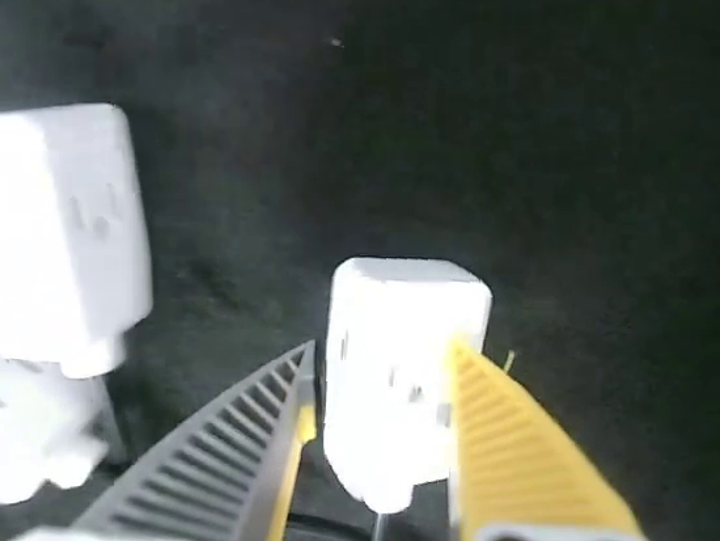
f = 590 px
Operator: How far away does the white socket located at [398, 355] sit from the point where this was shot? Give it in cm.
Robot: The distance between the lens and the white socket located at [398, 355] is 11.4 centimeters.
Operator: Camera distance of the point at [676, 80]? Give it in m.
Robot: The point at [676, 80] has a depth from the camera of 0.107 meters.
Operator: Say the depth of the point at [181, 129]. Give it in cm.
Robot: Seen from the camera, the point at [181, 129] lies at a depth of 11.1 centimeters.
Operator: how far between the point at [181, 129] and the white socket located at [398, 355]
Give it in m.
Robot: The point at [181, 129] and the white socket located at [398, 355] are 0.059 meters apart.
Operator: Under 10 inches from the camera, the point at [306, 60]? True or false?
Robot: True.
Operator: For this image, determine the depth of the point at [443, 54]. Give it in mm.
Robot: The point at [443, 54] is at a depth of 105 millimeters.
